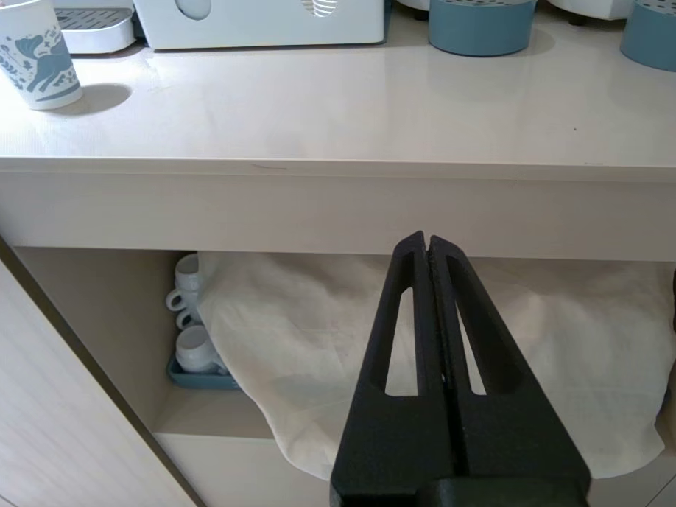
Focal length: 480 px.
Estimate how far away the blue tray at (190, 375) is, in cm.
77.4
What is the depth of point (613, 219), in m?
0.40
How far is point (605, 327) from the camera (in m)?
0.66
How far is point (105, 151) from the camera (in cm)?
40.2
